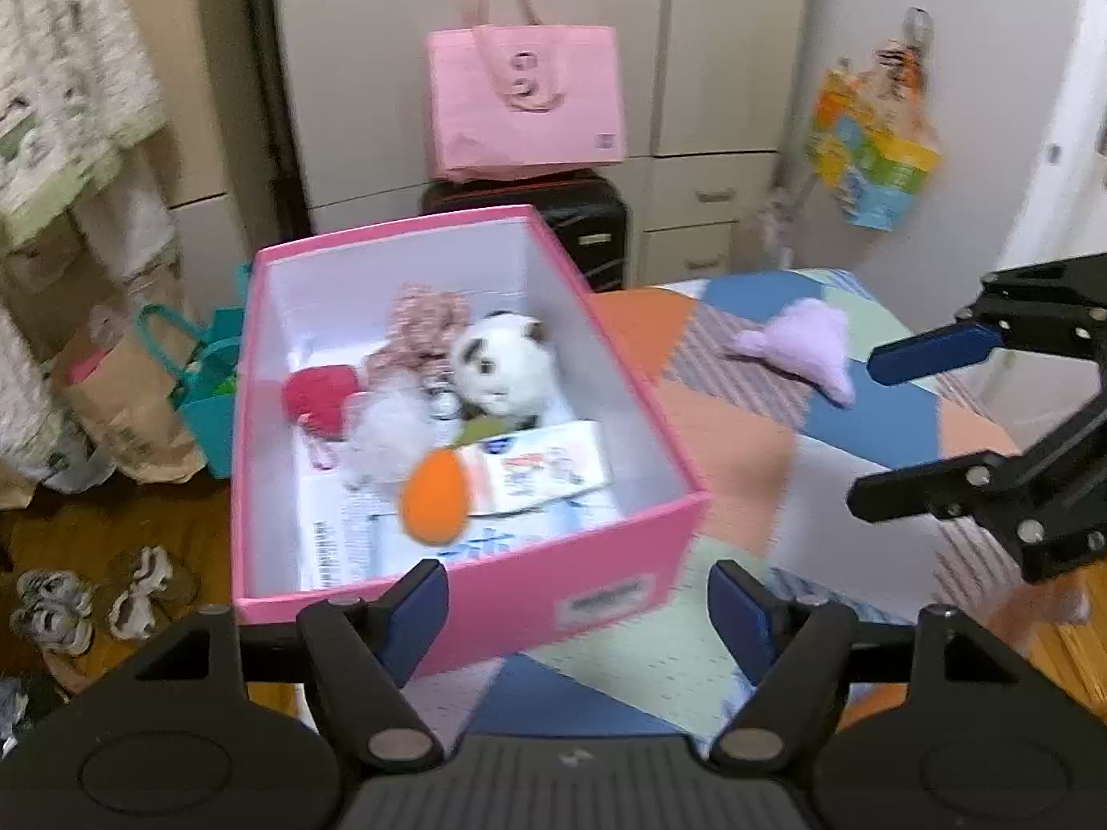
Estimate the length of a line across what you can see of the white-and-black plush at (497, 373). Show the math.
Actual size ≈ 6.8 cm
Edges: (453, 385), (554, 359)
Size in the image = √((554 − 453)² + (385 − 359)²) = 104 px
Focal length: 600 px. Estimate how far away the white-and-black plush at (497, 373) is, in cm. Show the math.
Depth = focal length × actual size / size in the image = 600 × 6.8 / 104 = 39.2 cm
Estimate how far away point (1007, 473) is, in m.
0.137
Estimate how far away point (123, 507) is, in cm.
110.4
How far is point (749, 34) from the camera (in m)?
1.012
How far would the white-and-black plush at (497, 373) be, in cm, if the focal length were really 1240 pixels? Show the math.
Depth = focal length × actual size / size in the image = 1240 × 6.8 / 104 = 81.1 cm
